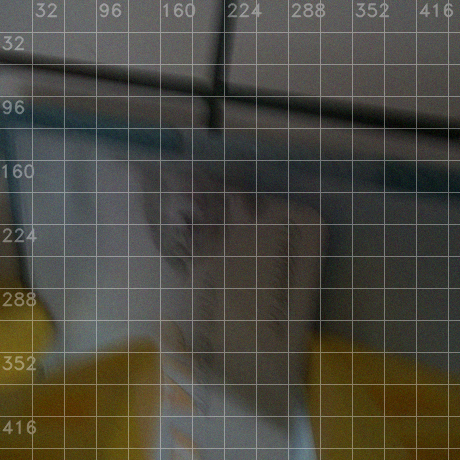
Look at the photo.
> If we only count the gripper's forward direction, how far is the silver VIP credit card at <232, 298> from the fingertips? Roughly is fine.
approximately 6 mm
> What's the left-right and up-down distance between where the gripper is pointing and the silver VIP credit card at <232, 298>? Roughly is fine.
right 0 mm, up 12 mm
